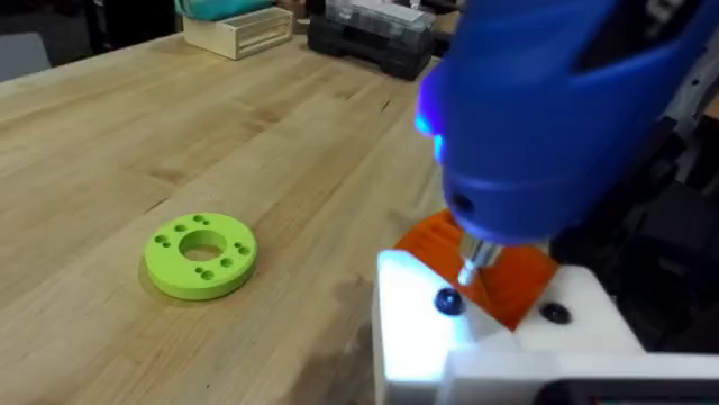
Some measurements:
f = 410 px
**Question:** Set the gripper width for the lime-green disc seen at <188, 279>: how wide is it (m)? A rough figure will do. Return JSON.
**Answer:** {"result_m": 0.09}

